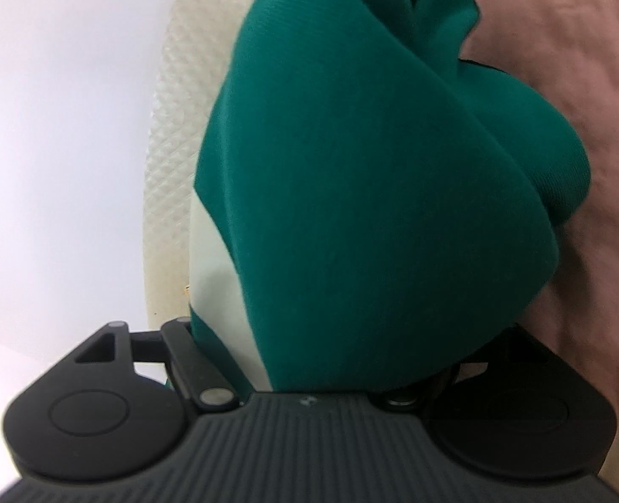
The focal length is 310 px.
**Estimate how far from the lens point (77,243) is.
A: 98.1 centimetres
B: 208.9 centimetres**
A

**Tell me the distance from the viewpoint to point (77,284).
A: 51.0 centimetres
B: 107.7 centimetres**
B

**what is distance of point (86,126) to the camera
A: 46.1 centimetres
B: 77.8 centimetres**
B

